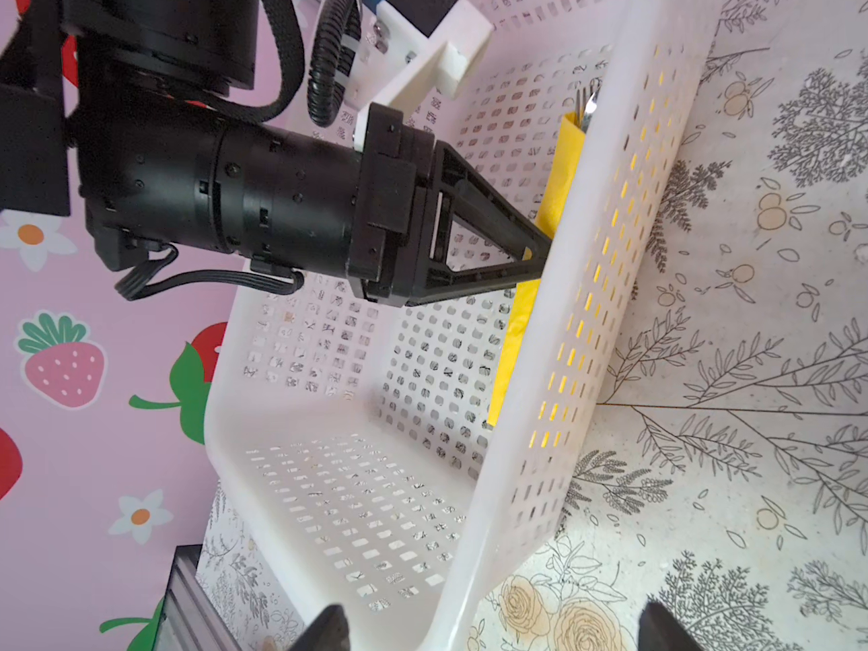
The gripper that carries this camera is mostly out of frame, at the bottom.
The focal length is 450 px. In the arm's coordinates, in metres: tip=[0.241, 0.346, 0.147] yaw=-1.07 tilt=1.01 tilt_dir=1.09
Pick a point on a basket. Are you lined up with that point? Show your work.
Basket: at (395, 503)
Going straight down, the gripper lands at: (699, 581)
Error right in the picture: about -0.150 m
Error up in the picture: about 0.034 m
Picture right, in the arm's axes = (cos(yaw), sin(yaw)) = (cos(-1.07), sin(-1.07)) = (0.480, -0.877)
Picture up, in the arm's axes = (-sin(yaw), cos(yaw)) = (0.877, 0.480)
Move = error right * picture right + error up * picture up = -0.150 * (0.480, -0.877) + 0.034 * (0.877, 0.480) = (-0.042, 0.148) m
Goal = tip + move = (0.241, 0.346) + (-0.042, 0.148) = (0.199, 0.494) m
Distance to move = sqrt((-0.042)^2 + 0.148^2) = 0.154 m
Lined up (within 0.02 m)? 0.154 >= 0.02, so no
